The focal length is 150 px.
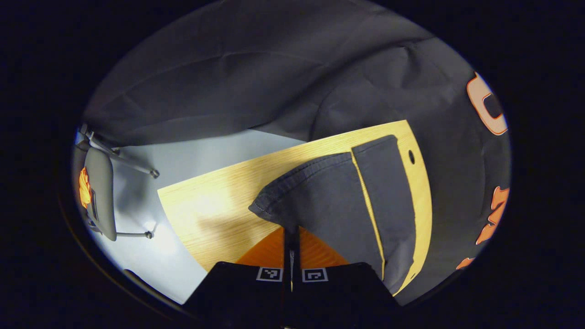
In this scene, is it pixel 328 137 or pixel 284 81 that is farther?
pixel 284 81

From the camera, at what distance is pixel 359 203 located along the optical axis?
0.744 feet

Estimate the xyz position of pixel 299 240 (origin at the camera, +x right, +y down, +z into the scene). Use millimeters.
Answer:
(7, 72, 112)

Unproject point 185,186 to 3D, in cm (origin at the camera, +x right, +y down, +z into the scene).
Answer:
(-12.7, 2.6, 13.9)

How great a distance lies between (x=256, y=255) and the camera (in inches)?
3.29

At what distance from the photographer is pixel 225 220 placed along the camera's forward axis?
0.15 m

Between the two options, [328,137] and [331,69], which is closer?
[328,137]

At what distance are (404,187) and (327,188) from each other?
280 millimetres

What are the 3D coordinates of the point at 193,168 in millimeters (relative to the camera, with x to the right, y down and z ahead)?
(-614, 12, 762)

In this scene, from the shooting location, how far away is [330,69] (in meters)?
0.43

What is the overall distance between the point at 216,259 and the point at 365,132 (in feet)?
1.19

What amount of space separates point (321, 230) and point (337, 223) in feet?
0.10

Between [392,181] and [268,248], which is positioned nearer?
[268,248]

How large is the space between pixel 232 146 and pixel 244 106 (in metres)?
0.34

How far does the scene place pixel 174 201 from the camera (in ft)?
0.42

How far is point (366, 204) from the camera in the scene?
0.24 meters

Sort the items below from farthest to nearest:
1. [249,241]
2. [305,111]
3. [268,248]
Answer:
1. [305,111]
2. [249,241]
3. [268,248]

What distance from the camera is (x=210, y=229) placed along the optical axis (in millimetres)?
140

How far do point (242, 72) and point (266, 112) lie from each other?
1.015ft

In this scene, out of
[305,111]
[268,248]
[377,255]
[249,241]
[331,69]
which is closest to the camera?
[268,248]

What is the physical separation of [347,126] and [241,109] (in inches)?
21.14

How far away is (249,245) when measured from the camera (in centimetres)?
15.3

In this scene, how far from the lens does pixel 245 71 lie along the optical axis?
0.38 m
